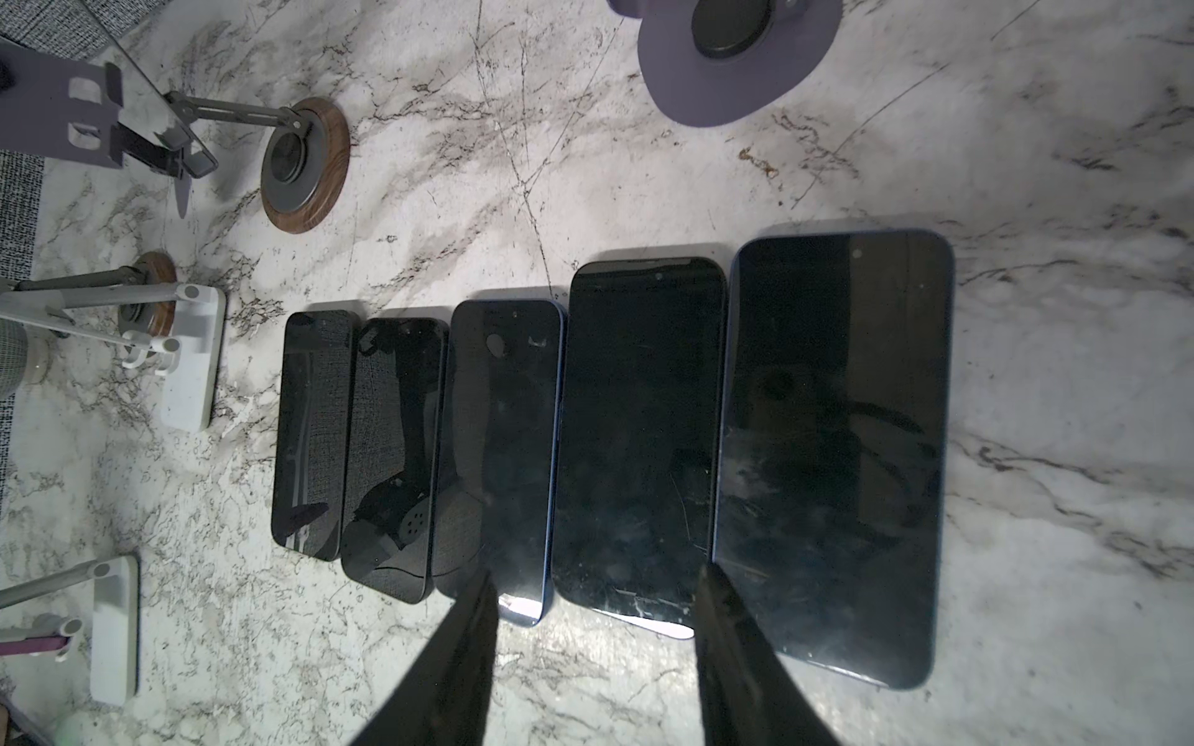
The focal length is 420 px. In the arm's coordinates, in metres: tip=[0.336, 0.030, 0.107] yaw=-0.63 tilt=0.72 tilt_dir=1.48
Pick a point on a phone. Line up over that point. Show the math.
Phone: pixel (827, 526)
Spot straight below the gripper: (660, 514)
Offset right in the picture ≈ 0.060 m
Offset up in the picture ≈ 0.002 m
Picture right, in the arm's axes = (cos(yaw), sin(yaw)) = (cos(-0.63), sin(-0.63)) = (0.808, -0.589)
Picture up, in the arm's axes = (-sin(yaw), cos(yaw)) = (0.589, 0.808)
Move = offset right · picture right + offset up · picture up = 0.060 · (0.808, -0.589) + 0.002 · (0.589, 0.808) = (0.050, -0.034) m
New position = tip + move = (0.336, 0.030) + (0.050, -0.034) = (0.386, -0.004) m
Distance to move = √(0.050² + (-0.034)²) = 0.060 m
Lined up before the move (within 0.02 m)? 0.060 ≥ 0.02, so no
